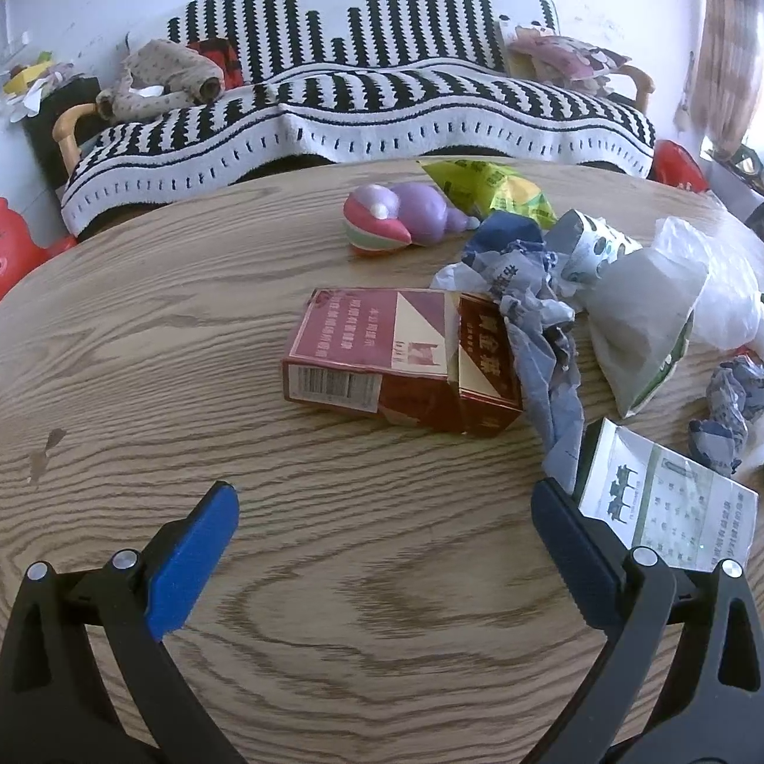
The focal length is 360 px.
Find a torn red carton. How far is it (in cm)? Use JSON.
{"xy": [404, 357], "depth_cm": 13.3}
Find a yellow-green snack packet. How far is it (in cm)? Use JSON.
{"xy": [479, 187], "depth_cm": 20.7}
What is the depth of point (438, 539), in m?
0.121
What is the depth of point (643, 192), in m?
0.322
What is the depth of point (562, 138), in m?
0.672
